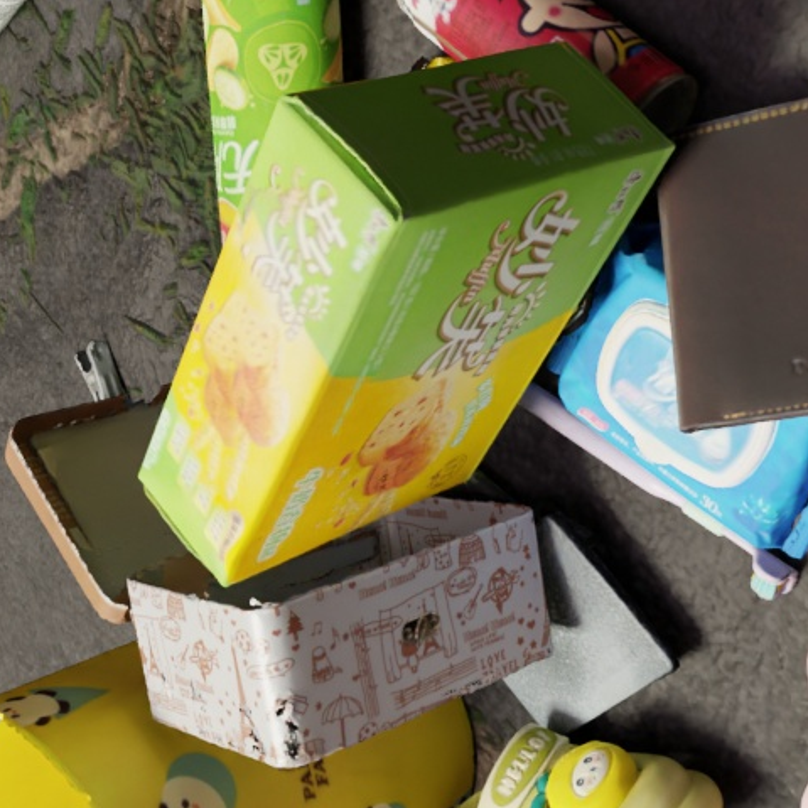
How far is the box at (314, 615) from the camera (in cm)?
79.9
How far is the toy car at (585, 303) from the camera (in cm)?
70.3
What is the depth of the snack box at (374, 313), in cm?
63.0
